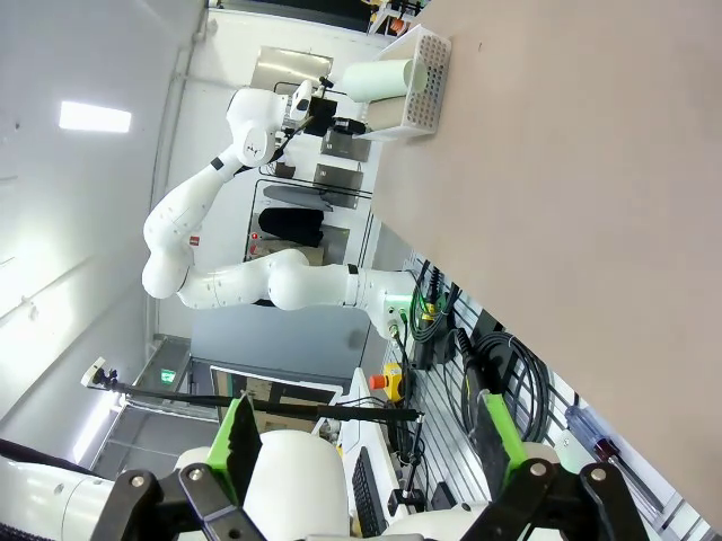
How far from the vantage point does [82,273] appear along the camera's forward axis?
2.530 meters

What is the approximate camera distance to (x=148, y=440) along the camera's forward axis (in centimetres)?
302.2

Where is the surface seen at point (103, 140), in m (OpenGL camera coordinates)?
(-1.877, 1.041, -2.401)

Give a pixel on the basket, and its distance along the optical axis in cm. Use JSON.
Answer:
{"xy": [419, 64], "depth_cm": 65.3}

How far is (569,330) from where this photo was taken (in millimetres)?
310

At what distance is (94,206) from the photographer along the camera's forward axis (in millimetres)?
2527

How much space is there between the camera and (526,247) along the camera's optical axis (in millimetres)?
391

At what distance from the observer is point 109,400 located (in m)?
3.182

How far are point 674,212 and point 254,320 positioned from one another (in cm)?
409.8

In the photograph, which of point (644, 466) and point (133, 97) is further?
point (133, 97)

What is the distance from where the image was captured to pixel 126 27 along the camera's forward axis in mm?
2120

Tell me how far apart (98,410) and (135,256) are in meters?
1.516

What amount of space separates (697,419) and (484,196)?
37.5 centimetres

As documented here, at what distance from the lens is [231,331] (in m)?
4.069

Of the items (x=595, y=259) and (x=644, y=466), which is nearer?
(x=595, y=259)

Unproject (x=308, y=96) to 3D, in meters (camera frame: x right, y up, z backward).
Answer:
(-0.119, 0.405, -0.811)

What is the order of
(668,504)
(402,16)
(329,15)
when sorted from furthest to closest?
(329,15) → (402,16) → (668,504)

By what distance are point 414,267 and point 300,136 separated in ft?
11.007
